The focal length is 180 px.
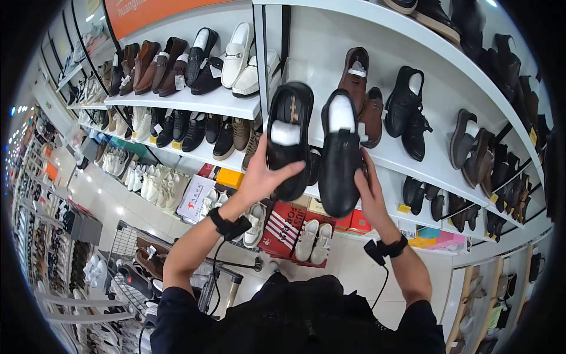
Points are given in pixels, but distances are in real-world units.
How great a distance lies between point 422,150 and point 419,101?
0.168 meters

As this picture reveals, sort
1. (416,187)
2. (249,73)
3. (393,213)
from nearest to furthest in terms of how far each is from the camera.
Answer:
(249,73) < (416,187) < (393,213)

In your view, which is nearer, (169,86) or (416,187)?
(169,86)

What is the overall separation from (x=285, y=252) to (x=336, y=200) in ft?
2.700

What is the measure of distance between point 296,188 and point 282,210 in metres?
0.782

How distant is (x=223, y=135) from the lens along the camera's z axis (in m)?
0.890

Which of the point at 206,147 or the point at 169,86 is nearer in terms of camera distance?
the point at 169,86

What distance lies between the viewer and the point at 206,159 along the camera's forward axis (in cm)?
93.4

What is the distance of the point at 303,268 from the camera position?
1388 mm

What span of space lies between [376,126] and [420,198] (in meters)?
0.683

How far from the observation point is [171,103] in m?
0.586

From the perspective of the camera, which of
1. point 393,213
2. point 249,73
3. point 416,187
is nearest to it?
point 249,73

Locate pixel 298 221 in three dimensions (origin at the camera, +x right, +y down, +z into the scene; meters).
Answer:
(0.098, 0.282, 1.110)

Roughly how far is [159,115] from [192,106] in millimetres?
574

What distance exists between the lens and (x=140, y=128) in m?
0.954

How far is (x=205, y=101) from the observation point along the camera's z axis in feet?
1.827

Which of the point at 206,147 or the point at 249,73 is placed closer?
the point at 249,73

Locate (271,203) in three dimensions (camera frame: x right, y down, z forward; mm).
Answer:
(-71, 173, 1150)

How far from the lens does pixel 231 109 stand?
53.6 centimetres

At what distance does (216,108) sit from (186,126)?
1.598ft

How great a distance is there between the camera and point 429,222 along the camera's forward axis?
2.698 ft

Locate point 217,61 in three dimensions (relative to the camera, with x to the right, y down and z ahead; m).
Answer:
(-0.235, -0.416, 0.531)

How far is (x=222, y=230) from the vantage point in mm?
344
